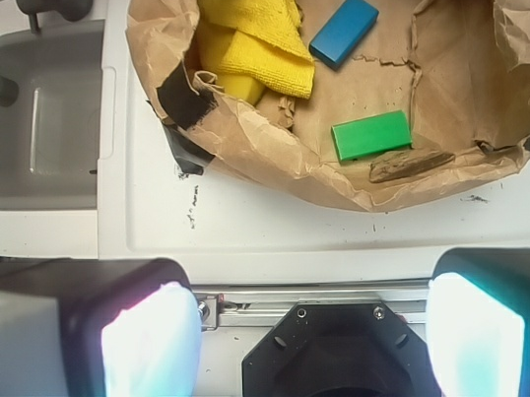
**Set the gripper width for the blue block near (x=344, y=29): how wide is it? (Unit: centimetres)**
My estimate is 3.2 cm.

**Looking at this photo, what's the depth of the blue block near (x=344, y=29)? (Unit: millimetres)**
I'd estimate 270 mm.

